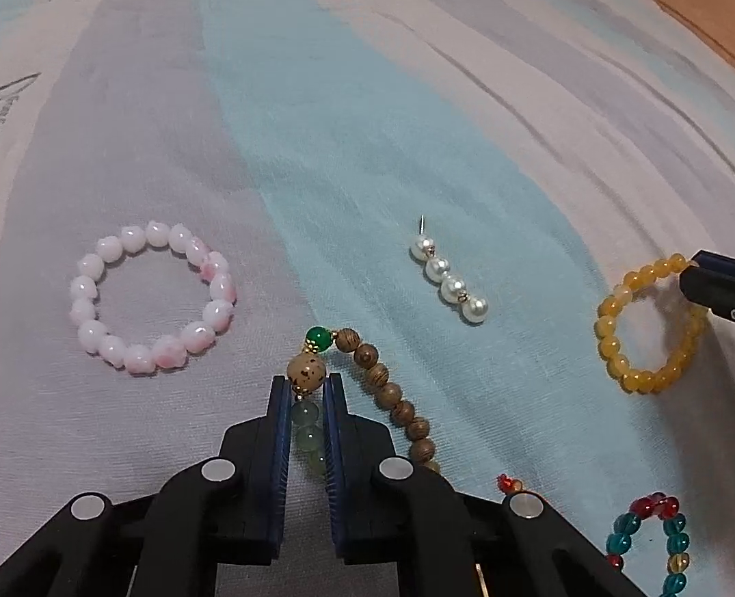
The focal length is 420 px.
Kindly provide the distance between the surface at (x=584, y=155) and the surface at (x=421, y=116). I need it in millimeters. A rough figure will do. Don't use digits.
one hundred sixteen millimetres
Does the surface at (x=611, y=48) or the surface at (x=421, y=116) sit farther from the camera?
the surface at (x=611, y=48)
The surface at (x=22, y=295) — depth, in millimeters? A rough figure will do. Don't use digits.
one hundred forty-two millimetres
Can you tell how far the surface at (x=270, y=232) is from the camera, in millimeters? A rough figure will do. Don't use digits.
one hundred eighty millimetres
